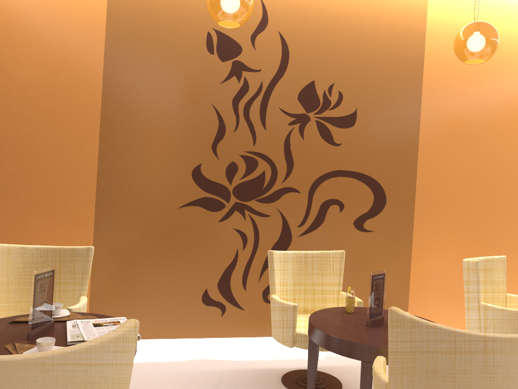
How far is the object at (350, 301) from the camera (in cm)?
311.2
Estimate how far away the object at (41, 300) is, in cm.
230.2
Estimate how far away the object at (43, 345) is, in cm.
200.8
